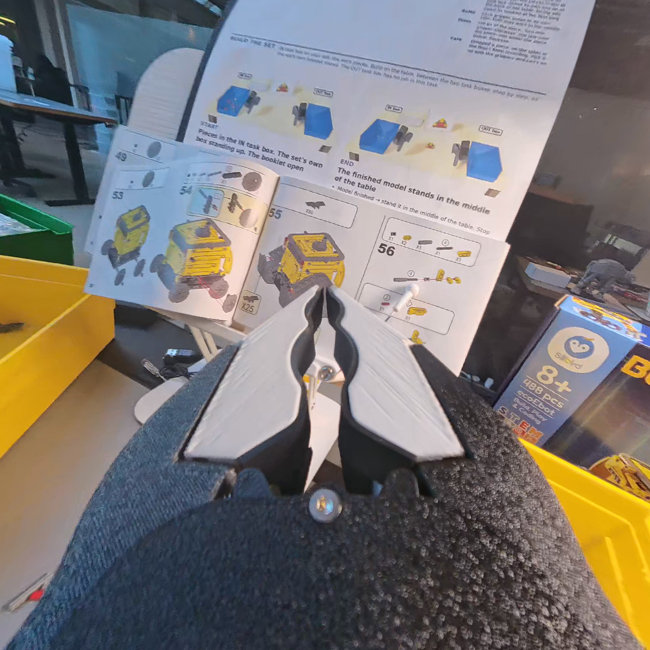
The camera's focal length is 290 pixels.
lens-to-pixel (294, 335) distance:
9.9 centimeters
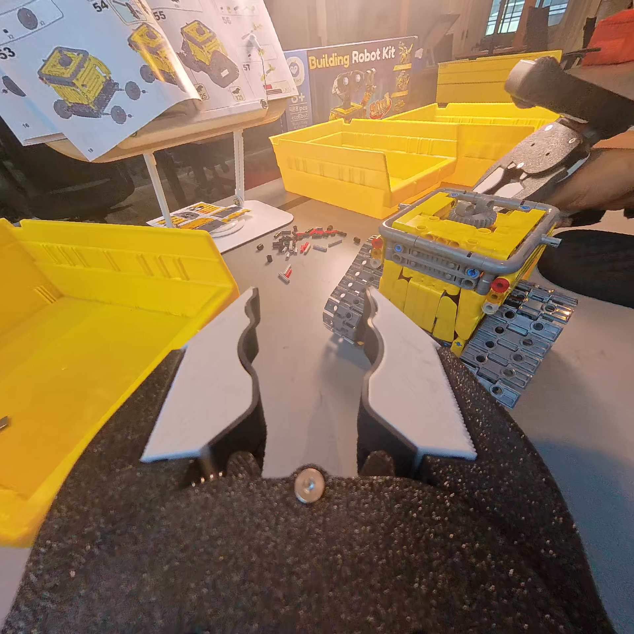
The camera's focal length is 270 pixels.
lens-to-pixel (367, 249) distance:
24.3 centimeters
